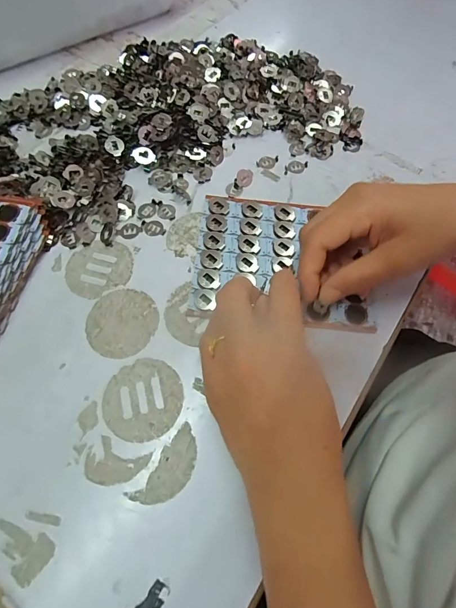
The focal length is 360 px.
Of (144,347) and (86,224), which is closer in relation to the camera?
(144,347)

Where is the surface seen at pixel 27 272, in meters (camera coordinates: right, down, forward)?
(-0.159, -0.029, 0.297)

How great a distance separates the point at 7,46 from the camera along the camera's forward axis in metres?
0.377

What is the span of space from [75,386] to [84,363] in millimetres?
16

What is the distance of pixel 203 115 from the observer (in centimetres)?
35.5

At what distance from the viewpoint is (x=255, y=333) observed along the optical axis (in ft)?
0.718

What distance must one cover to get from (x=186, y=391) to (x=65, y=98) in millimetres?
327

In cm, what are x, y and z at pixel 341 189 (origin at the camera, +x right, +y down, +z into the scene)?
(11.1, -11.5, 33.7)

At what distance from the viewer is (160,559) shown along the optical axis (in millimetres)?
242

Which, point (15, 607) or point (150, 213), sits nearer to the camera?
point (15, 607)

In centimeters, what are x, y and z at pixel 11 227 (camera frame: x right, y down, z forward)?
(-16.9, -6.4, 28.8)

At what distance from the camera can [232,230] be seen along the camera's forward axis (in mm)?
315

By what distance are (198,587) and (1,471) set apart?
142 mm

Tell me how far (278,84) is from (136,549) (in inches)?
16.76

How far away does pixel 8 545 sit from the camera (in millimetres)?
245

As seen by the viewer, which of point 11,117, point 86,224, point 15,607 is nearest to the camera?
point 15,607

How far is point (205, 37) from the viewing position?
0.419m

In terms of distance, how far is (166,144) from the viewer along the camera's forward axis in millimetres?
339

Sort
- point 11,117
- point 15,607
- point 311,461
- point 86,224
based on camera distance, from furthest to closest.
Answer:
point 11,117, point 86,224, point 15,607, point 311,461

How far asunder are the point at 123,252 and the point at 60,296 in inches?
2.35

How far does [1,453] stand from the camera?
0.263 meters

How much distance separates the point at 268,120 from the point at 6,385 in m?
0.334
